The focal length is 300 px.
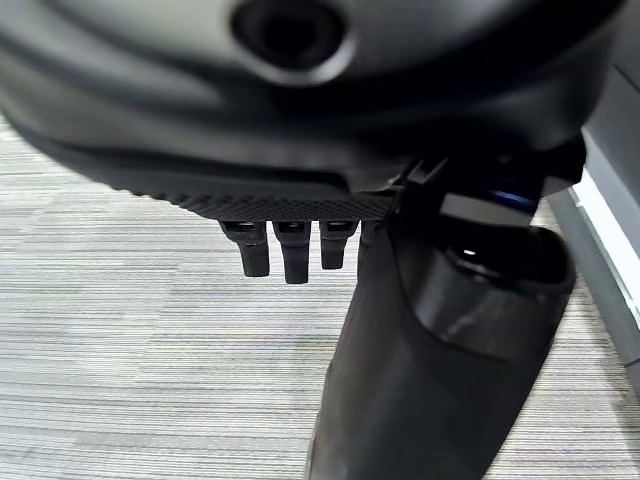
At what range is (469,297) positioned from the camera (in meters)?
0.065

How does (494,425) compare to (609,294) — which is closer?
(494,425)

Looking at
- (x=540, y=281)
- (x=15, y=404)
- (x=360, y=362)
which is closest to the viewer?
(x=540, y=281)

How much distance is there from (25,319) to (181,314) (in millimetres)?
327

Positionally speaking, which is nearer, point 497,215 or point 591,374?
point 497,215

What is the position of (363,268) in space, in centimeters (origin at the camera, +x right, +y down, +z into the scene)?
(0.9, 0.5, 9.4)

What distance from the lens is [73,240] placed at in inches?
28.68

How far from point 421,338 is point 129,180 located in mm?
75

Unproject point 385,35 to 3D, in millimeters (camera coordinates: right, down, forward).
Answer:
(7, -31, 44)

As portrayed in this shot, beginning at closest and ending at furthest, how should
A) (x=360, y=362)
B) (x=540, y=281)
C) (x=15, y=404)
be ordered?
1. (x=540, y=281)
2. (x=360, y=362)
3. (x=15, y=404)

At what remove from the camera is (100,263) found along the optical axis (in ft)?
2.293

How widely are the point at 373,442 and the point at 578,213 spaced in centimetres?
90.5

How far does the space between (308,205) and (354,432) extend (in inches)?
2.74

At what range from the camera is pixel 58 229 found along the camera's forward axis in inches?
29.27

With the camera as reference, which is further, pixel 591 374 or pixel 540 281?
pixel 591 374

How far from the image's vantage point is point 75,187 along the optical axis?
0.811 metres

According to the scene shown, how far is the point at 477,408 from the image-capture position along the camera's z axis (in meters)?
0.072

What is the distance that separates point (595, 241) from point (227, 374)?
0.843m

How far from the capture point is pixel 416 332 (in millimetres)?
73

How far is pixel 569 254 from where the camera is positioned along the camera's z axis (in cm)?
6.6

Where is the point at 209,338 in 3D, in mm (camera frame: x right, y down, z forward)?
(-256, 177, 618)

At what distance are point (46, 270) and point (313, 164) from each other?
2.977ft

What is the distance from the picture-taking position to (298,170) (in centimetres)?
6.4
